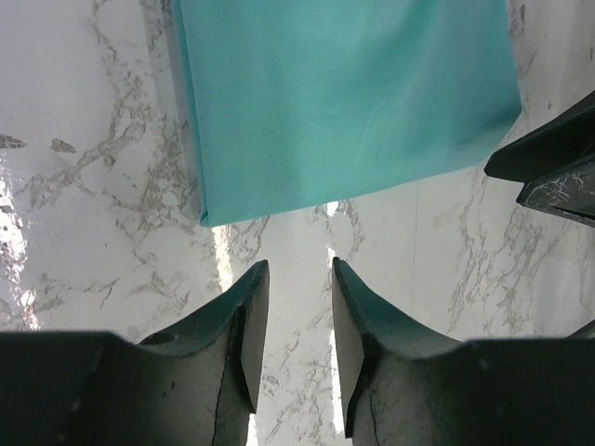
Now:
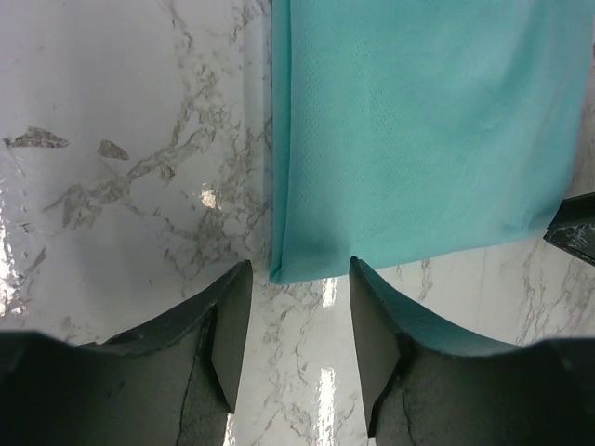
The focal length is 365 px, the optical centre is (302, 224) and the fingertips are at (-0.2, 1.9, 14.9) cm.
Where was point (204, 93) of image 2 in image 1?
[132, 94]
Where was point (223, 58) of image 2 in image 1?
[145, 64]
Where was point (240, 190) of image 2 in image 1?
[173, 169]
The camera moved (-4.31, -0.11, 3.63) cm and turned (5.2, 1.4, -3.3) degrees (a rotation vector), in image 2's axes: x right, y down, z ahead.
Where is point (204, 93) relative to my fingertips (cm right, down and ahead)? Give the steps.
In image 1: (132, 94)
Lens distortion: small
With the camera's turn undone = (132, 94) rotated by (-5.2, -1.4, 3.3) degrees = (133, 119)
Parallax in x = 133 - 204 = -71 px
Pixels from centre = 133 - 302 = -169 px
Depth = (focal length * move right - pixels from centre * move ahead) / parallax = (365 * (-4.31) - (-169) * 3.63) / (-71) = (-1573.15 - (-613.47)) / (-71) = -959.68 / (-71) = 13.5 cm
Right of the camera = (x - centre x) * depth / focal length = (204 - 302) * 13.5 / 365 = -3.6 cm
Down from the camera = (y - centre y) * depth / focal length = (93 - 224) * 13.5 / 365 = -4.8 cm
Offset = (right, down, depth) - fingertips = (-3.6, -4.8, 13.5) - (-0.2, 1.9, 14.9) = (-3.4, -6.7, -1.4) cm
Between the fingers? no
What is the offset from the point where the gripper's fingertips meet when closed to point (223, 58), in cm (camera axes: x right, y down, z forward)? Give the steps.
In image 1: (145, 64)
Lens distortion: small
With the camera's turn undone = (145, 64) rotated by (-5.2, -1.4, 3.3) degrees = (148, 92)
Parallax in x = 148 - 223 = -75 px
Pixels from centre = 148 - 302 = -154 px
Depth = (focal length * move right - pixels from centre * move ahead) / parallax = (365 * (-4.31) - (-154) * 3.63) / (-75) = (-1573.15 - (-559.02)) / (-75) = -1014.13 / (-75) = 13.5 cm
Right of the camera = (x - centre x) * depth / focal length = (223 - 302) * 13.5 / 365 = -2.9 cm
Down from the camera = (y - centre y) * depth / focal length = (58 - 224) * 13.5 / 365 = -6.1 cm
Offset = (right, down, depth) - fingertips = (-2.9, -6.1, 13.5) - (-0.2, 1.9, 14.9) = (-2.7, -8.0, -1.4) cm
Between the fingers? no
